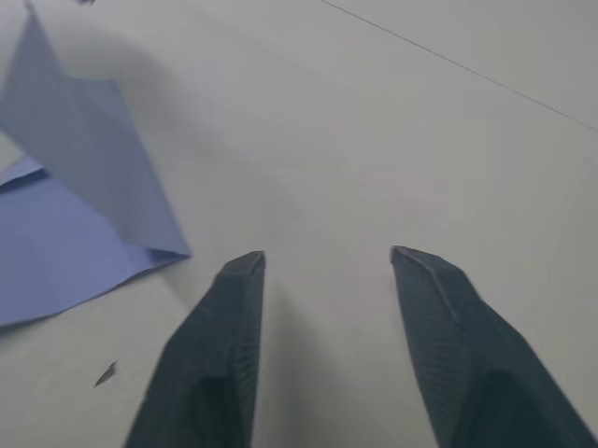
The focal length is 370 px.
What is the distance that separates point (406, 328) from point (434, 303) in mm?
20

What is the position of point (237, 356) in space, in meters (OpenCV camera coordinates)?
(-0.010, 0.023, 0.061)

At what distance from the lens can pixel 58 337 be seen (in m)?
0.121

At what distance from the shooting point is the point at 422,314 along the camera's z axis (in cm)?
7.6

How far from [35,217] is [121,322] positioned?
0.063 metres

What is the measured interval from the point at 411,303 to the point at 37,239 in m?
0.139

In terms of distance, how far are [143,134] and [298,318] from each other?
131 mm

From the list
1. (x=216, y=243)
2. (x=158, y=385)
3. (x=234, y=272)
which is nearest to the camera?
(x=158, y=385)

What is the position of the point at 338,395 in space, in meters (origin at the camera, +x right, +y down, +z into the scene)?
(0.011, 0.048, 0.101)

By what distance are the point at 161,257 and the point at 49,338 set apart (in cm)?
4.4

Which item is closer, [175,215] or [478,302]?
[478,302]

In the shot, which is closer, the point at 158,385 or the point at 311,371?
the point at 158,385

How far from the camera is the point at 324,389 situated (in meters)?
0.103

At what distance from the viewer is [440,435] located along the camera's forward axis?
69 millimetres

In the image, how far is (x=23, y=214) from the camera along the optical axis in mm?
148

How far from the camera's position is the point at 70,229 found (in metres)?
0.143

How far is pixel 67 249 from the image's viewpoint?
13.7 cm

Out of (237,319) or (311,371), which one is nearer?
(237,319)

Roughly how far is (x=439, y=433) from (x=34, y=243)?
15.0 cm

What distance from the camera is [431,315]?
7.2 centimetres

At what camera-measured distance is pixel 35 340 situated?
120 mm

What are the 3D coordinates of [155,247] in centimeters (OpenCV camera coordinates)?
(-5.6, 1.0, 14.2)

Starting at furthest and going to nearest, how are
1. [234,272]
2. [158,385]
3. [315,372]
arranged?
[315,372], [234,272], [158,385]
